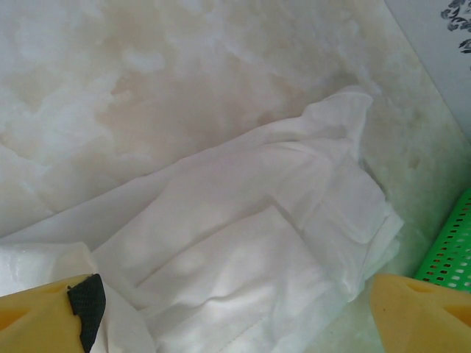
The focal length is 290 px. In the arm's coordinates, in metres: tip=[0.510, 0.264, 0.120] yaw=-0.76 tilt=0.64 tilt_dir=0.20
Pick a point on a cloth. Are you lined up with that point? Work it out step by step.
Cloth: at (238, 248)
Where the gripper would land if it went straight down: (174, 243)
Error right in the picture ≈ 0.042 m
Error up in the picture ≈ -0.005 m
Picture right, in the arm's axes = (cos(yaw), sin(yaw)) = (cos(-0.76), sin(-0.76)) = (0.725, -0.689)
Picture up, in the arm's axes = (-sin(yaw), cos(yaw)) = (0.689, 0.725)
Move = error right × picture right + error up × picture up = 0.042 × (0.725, -0.689) + (-0.005) × (0.689, 0.725) = (0.027, -0.033) m
New position = tip + move = (0.510, 0.264) + (0.027, -0.033) = (0.537, 0.231) m
Distance to move = √(0.027² + (-0.033)²) = 0.043 m
Lined up (within 0.02 m)? 0.043 ≥ 0.02, so no
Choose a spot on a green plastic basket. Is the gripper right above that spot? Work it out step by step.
Green plastic basket: at (445, 268)
Where the gripper would land if it went straight down: (174, 243)
Error right in the picture ≈ 0.237 m
Error up in the picture ≈ -0.034 m
Picture right, in the arm's axes = (cos(yaw), sin(yaw)) = (cos(-0.76), sin(-0.76)) = (0.725, -0.689)
Picture up, in the arm's axes = (-sin(yaw), cos(yaw)) = (0.689, 0.725)
Move = error right × picture right + error up × picture up = 0.237 × (0.725, -0.689) + (-0.034) × (0.689, 0.725) = (0.148, -0.188) m
New position = tip + move = (0.510, 0.264) + (0.148, -0.188) = (0.658, 0.076) m
Distance to move = √(0.148² + (-0.188)²) = 0.239 m
Lined up (within 0.02 m)? 0.239 ≥ 0.02, so no
